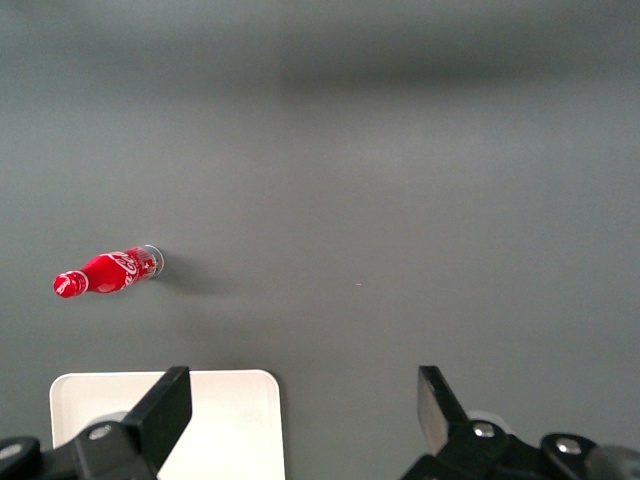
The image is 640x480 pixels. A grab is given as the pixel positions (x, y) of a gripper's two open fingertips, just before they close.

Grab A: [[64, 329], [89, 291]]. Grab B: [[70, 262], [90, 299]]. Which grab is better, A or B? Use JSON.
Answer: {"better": "B", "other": "finger_hits_object"}

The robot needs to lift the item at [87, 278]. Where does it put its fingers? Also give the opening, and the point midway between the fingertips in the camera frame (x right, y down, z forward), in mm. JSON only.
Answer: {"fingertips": [[64, 264], [97, 295]], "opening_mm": 53, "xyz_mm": [-283, 46, 444]}

